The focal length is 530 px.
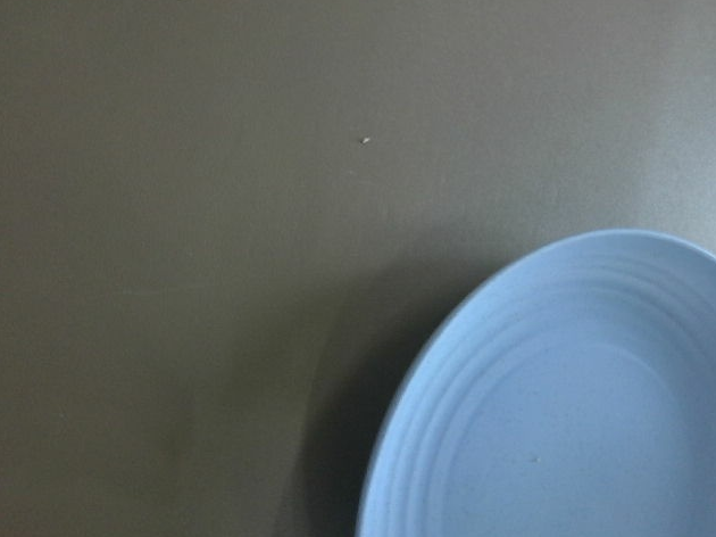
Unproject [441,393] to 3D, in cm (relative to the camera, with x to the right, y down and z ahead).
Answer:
(2.9, 4.4, 18.5)

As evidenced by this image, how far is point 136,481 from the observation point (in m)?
0.165

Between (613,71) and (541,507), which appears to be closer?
(541,507)

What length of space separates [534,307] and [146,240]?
0.466 ft

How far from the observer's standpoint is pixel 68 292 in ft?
0.531

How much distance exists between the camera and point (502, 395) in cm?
20.7

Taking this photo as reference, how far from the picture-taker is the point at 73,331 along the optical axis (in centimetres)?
16.2

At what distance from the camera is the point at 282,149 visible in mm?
187

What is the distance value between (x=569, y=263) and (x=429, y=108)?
3.17 inches

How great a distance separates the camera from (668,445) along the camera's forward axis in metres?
0.238

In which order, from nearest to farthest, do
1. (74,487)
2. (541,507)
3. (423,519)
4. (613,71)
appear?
(74,487), (423,519), (541,507), (613,71)

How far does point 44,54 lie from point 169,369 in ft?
0.345

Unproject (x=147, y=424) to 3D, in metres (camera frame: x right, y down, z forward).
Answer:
(-0.067, 0.050, 0.167)

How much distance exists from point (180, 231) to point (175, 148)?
1.08 inches

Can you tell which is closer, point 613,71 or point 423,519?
point 423,519

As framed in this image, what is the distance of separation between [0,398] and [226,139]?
0.345ft

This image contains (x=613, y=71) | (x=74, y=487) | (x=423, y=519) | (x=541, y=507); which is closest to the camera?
(x=74, y=487)

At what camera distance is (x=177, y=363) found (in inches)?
6.75

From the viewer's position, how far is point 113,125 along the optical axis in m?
0.168

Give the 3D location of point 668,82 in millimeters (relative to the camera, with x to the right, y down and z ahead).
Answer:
(151, -90, 255)

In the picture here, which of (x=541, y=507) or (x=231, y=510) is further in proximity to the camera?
(x=541, y=507)

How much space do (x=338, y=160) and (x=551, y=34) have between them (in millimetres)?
118

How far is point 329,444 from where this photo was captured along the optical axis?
18.7 cm
